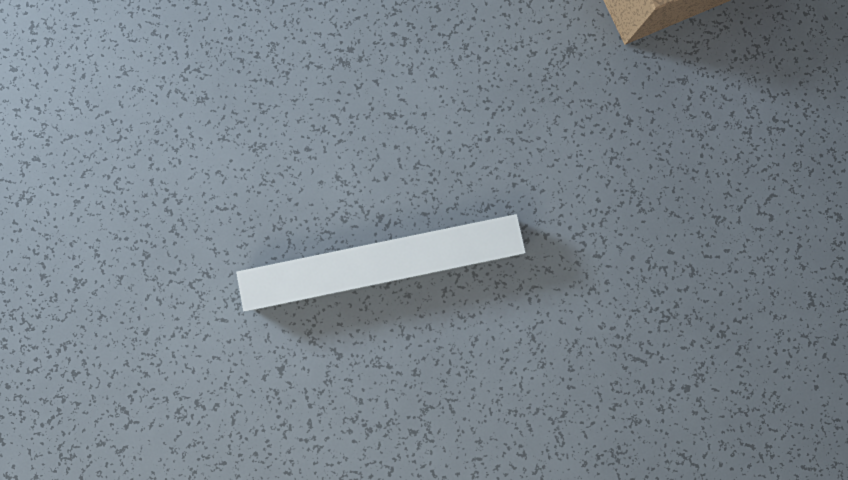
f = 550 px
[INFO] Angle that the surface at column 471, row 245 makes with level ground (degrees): 0
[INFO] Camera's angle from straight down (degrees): 5
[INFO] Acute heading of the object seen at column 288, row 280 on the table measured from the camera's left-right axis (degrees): 12
